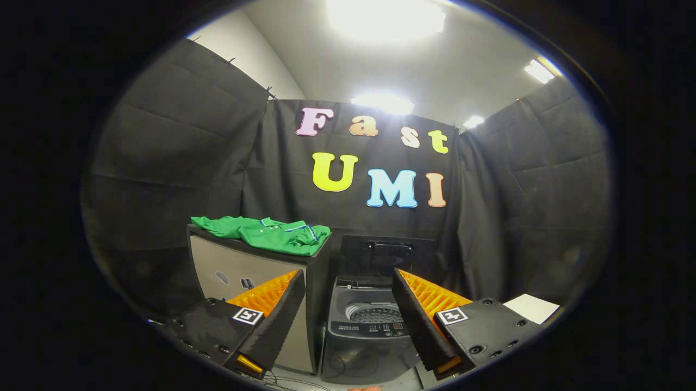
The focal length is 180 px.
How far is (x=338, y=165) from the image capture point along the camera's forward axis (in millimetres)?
1198

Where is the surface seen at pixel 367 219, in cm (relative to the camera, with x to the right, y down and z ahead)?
(9.9, 15.8, 115.6)

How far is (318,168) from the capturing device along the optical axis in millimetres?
1159

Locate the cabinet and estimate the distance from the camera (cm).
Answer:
[239,271], 31.6 cm

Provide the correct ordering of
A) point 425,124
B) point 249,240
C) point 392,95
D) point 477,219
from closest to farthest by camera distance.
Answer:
point 249,240
point 477,219
point 425,124
point 392,95

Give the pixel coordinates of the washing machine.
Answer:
(370,331)

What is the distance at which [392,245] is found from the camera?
1.913 ft

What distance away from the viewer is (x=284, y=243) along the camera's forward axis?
35.8cm

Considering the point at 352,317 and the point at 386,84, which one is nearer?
the point at 352,317

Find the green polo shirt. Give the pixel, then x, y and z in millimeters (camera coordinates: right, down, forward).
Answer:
(266, 233), at (-225, 106, 409)

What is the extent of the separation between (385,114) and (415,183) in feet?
2.370

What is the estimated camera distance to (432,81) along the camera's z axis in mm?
1676

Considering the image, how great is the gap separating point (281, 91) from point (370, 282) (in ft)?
7.007

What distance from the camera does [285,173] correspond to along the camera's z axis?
108.4 centimetres

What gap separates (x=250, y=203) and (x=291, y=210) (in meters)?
0.275

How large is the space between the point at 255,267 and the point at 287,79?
2.331 meters

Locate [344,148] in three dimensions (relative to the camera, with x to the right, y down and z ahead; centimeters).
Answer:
(-6.2, -41.5, 122.5)

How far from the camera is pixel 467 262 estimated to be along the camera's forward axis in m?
0.915

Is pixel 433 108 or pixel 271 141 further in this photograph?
pixel 433 108

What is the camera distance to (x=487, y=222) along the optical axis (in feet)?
3.131
